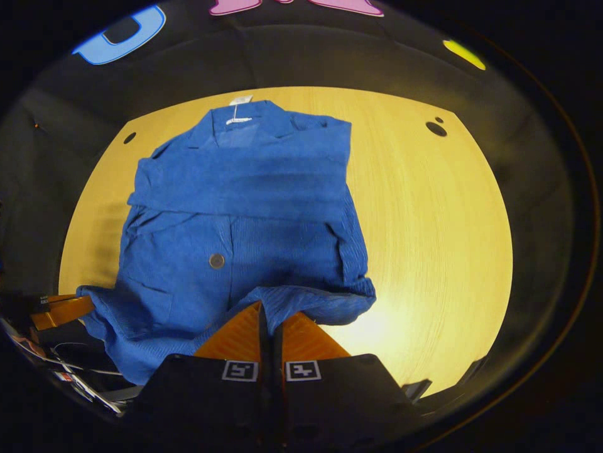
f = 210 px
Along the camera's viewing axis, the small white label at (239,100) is 394 mm out.
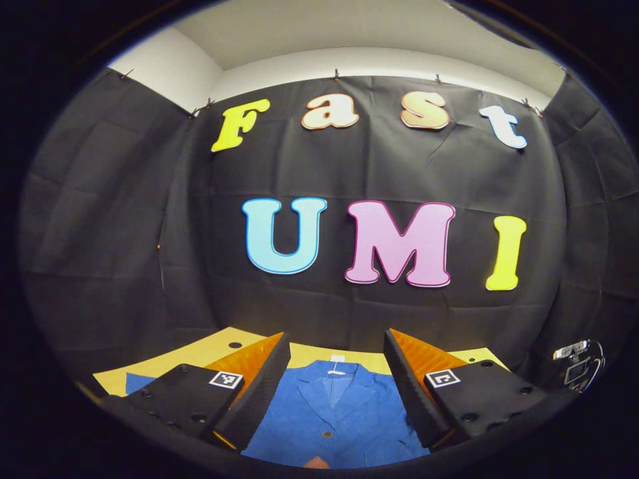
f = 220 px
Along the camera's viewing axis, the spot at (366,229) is 693 mm out.
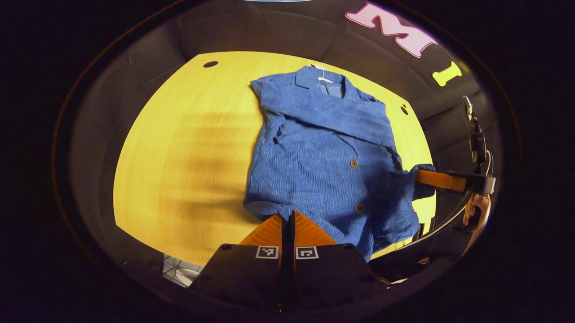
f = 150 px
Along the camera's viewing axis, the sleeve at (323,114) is 285 mm out.
